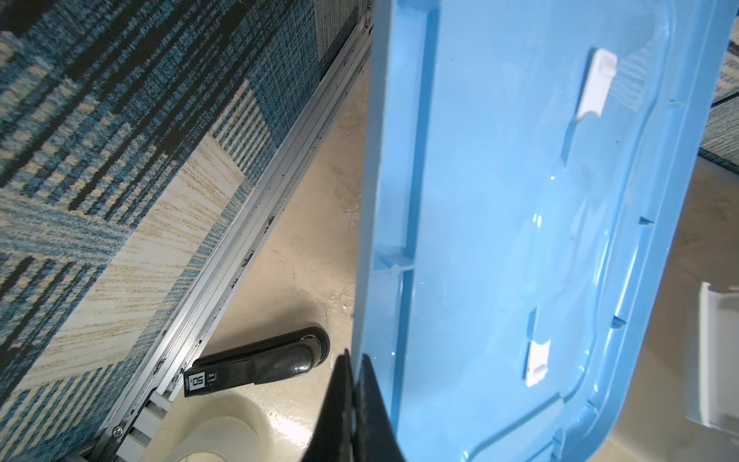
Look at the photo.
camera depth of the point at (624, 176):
0.152 m
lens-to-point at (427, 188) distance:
0.095 m
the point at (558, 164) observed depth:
0.127 m
